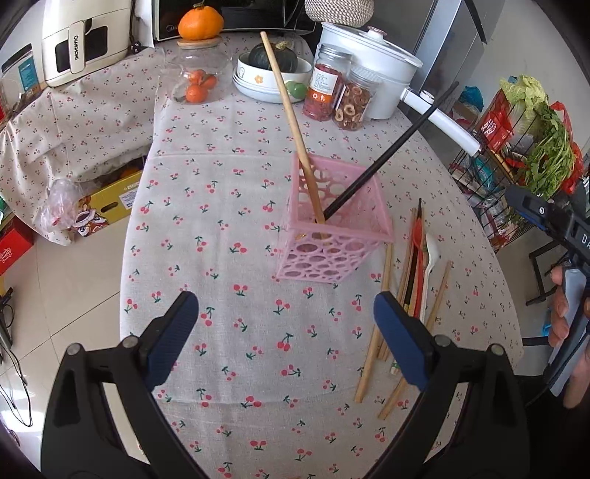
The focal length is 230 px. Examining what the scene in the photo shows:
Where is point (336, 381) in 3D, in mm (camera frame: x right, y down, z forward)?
(48, 141, 175)

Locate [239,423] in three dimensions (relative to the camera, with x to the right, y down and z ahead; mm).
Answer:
(-39, 165, 140)

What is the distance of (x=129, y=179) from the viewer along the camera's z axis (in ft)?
1.518

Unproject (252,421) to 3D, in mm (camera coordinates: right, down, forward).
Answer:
(-28, 163, 143)

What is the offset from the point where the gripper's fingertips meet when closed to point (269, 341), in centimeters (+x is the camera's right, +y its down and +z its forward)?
(-1.4, 6.4, 5.7)

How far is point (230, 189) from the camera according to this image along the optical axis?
26.9 cm

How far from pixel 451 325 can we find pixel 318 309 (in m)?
0.190

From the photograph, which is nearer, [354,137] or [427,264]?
[427,264]

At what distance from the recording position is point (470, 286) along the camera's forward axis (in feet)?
0.835

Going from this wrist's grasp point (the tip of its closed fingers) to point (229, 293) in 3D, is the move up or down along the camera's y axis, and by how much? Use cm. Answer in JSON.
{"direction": "down", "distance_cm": 2.4}

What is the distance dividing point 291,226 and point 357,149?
294mm

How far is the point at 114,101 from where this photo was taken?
13.36 inches

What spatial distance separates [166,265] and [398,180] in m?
0.363

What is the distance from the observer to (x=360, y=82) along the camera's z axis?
0.304 metres

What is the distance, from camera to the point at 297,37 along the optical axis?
0.511 meters

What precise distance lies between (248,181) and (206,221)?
7.7 cm

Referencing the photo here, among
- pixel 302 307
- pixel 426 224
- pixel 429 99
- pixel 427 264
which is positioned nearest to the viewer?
pixel 302 307

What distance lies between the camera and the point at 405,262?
259mm

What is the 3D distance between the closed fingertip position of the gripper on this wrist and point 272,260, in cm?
10.3

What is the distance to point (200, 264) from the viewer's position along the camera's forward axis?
8.46 inches

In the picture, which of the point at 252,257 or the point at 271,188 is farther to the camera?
the point at 271,188

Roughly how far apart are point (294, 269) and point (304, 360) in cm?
8.7

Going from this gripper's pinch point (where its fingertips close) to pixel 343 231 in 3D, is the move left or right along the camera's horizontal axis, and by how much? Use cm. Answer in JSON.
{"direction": "right", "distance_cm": 3.8}

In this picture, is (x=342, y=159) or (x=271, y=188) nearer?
(x=271, y=188)

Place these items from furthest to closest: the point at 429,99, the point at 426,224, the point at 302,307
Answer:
1. the point at 429,99
2. the point at 426,224
3. the point at 302,307

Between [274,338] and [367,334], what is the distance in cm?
9.6

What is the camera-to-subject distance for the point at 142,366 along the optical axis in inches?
2.27
